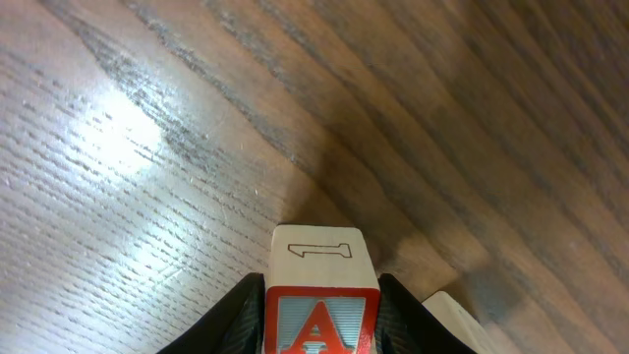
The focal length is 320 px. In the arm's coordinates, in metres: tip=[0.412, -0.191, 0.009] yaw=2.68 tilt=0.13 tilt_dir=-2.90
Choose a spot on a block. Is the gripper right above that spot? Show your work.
Block: at (321, 281)
Where the gripper would land: (313, 290)
Error right in the picture ~ 0.001 m
Error up in the picture ~ 0.011 m
Picture right, in the arm's axes = (cos(yaw), sin(yaw)) = (cos(2.68), sin(2.68)) = (-0.895, 0.445)
Picture up, in the arm's axes = (-sin(yaw), cos(yaw)) = (-0.445, -0.895)
Move = error right * picture right + error up * picture up = 0.001 * (-0.895, 0.445) + 0.011 * (-0.445, -0.895) = (-0.006, -0.009) m
Target = tip + move = (0.412, -0.191) + (-0.006, -0.009) = (0.406, -0.200) m
Distance to move = sqrt((-0.006)**2 + (-0.009)**2) = 0.011 m
Lined up (within 0.02 m)? 0.011 < 0.02, so yes
